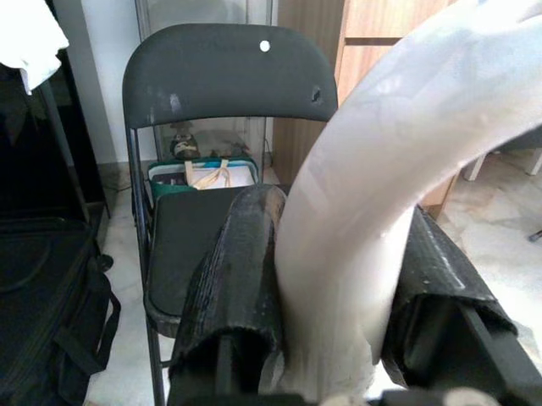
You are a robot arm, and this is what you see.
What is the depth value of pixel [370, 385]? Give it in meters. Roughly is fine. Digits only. 0.07
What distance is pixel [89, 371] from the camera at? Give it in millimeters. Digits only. 768
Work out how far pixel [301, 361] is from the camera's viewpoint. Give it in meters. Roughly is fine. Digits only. 0.07
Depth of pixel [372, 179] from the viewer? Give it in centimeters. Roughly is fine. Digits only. 6
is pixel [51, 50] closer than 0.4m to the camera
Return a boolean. False
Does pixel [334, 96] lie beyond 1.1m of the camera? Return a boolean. False
